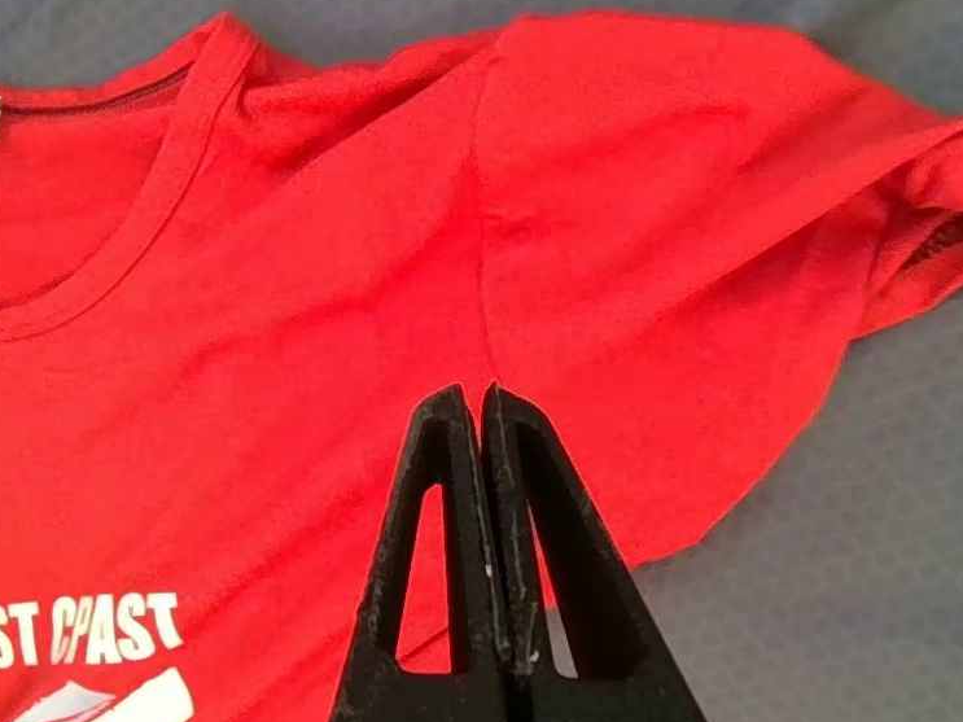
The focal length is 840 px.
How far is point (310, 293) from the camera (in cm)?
29.2
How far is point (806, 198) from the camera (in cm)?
24.0
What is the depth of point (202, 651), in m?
0.320
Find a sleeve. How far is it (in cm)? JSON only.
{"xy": [743, 210], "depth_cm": 24.9}
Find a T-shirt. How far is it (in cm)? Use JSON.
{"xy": [22, 368], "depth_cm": 32.8}
